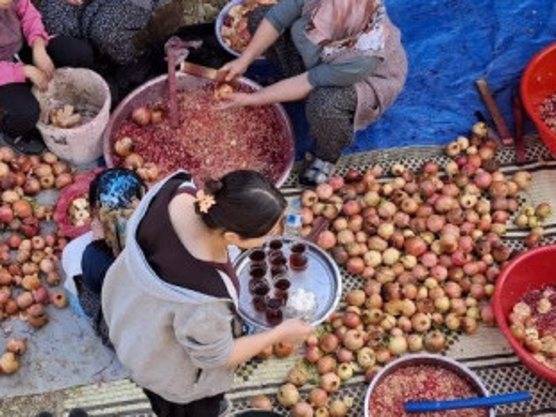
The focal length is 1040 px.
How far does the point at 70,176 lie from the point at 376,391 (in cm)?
169

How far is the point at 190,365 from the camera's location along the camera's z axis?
3328mm

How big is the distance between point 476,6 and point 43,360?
289 centimetres

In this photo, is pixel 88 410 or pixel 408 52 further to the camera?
pixel 408 52

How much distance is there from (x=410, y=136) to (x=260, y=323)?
4.30 feet

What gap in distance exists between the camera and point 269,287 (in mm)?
4278

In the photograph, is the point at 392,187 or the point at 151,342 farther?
the point at 392,187

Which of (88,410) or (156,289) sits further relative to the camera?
(88,410)

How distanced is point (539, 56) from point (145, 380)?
265 cm

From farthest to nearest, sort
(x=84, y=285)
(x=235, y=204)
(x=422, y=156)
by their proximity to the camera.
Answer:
(x=422, y=156), (x=84, y=285), (x=235, y=204)

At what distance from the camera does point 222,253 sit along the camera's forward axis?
3166 mm

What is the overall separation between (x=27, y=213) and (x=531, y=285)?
2203mm

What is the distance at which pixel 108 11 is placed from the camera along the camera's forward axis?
4.86m

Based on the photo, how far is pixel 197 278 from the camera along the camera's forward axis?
3.07 m

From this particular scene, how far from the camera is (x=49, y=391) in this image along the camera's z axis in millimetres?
4131

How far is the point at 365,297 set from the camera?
4.33 metres

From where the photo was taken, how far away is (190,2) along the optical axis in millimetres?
5549

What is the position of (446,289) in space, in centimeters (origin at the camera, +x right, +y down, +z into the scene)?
(70, 34, 439)

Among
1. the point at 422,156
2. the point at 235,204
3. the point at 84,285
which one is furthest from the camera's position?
the point at 422,156

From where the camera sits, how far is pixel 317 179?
186 inches

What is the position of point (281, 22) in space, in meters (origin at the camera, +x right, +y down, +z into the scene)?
(0.01, -0.83, 4.67)

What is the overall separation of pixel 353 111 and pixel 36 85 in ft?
4.76

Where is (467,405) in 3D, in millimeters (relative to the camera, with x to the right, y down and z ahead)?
(717, 747, 4001)
